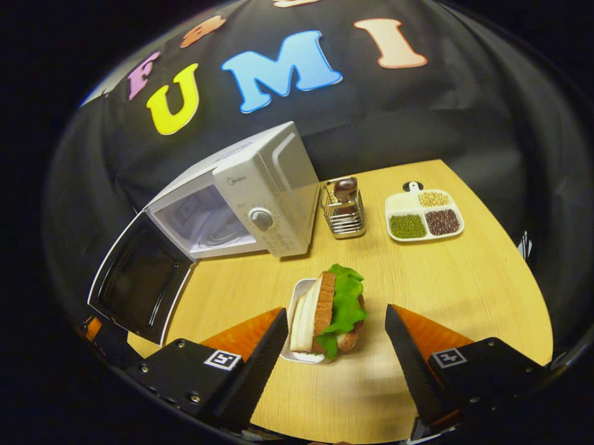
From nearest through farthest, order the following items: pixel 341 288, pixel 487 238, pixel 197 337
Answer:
1. pixel 341 288
2. pixel 487 238
3. pixel 197 337

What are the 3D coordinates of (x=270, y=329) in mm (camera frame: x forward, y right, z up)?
(110, -21, -77)

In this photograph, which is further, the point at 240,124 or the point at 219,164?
the point at 240,124

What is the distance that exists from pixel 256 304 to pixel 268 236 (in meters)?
0.157

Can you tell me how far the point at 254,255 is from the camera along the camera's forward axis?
18.91 inches

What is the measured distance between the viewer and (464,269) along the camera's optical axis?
227 mm

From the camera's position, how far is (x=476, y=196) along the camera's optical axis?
319mm

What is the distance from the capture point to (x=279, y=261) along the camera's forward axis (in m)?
0.427

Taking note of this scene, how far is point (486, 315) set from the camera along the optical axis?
0.151 m

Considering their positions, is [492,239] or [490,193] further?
[490,193]

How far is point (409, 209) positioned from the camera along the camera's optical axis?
1.213ft

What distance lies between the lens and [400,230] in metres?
0.340

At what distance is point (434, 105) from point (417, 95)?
6.3cm

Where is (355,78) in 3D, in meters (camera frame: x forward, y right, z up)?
(0.414, 0.139, 0.486)

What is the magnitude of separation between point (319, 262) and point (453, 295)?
0.256m

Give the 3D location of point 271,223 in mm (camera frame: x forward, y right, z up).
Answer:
(349, -45, -2)

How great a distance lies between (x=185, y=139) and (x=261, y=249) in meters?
0.587

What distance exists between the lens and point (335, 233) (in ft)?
1.312

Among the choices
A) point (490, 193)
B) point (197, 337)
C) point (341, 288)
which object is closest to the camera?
point (341, 288)

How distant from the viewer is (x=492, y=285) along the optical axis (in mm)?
177

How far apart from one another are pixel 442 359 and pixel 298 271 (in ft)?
1.128

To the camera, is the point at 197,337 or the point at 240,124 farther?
the point at 240,124

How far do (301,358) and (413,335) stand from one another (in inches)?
8.43
